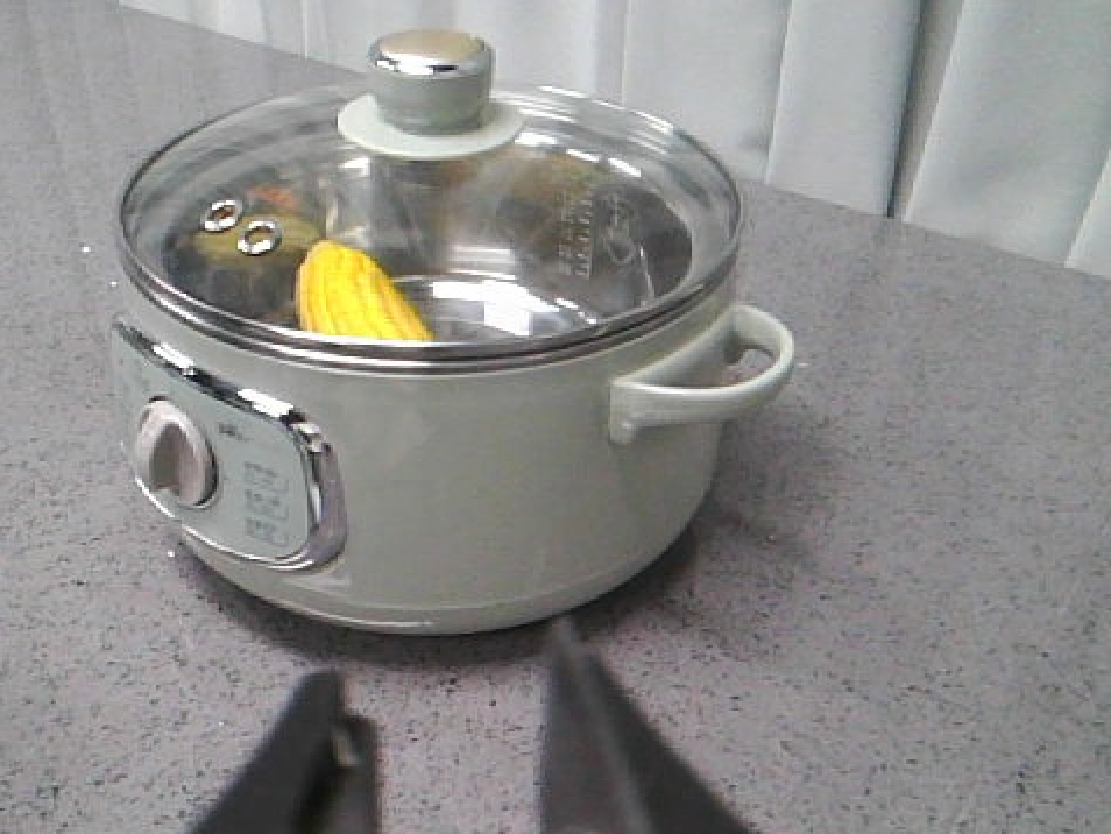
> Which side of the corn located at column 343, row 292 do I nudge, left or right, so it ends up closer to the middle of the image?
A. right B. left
B
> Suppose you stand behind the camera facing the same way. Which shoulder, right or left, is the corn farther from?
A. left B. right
B
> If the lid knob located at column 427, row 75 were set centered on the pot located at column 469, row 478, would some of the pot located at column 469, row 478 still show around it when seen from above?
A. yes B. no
A
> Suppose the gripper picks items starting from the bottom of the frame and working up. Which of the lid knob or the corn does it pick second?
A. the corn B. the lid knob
B
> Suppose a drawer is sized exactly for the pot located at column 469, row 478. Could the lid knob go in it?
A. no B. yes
B
